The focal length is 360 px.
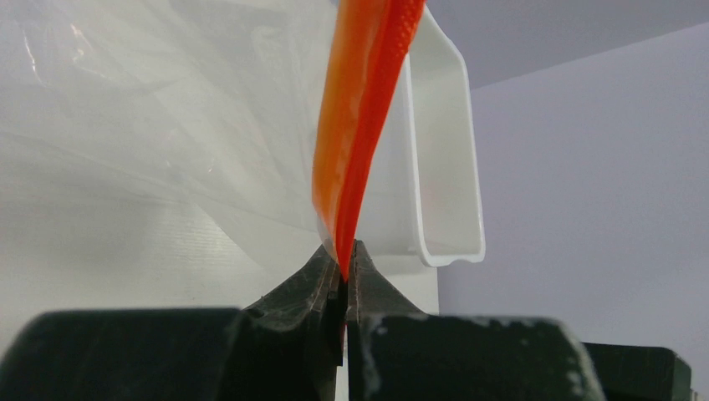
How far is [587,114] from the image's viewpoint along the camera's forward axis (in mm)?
802

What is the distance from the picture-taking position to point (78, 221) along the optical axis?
275 millimetres

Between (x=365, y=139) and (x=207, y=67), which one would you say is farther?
(x=207, y=67)

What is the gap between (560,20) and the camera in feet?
2.376

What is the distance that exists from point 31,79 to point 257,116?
21.4cm

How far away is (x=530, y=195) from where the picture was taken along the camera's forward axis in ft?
2.743

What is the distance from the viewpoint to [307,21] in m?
0.551

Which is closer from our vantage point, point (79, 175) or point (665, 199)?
point (79, 175)

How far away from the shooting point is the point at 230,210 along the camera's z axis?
39.4 centimetres

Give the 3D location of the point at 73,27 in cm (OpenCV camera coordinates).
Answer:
(-23.0, -14.3, 28.9)

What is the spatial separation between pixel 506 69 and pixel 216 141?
766mm

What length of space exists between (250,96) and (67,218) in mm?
236

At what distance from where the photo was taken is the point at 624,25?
0.735 m

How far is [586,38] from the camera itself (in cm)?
77.3

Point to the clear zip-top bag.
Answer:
(167,118)

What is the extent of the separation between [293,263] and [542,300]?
599mm

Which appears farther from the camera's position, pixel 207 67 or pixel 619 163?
pixel 619 163

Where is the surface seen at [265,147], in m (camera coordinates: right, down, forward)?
(-0.116, -0.071, 0.448)
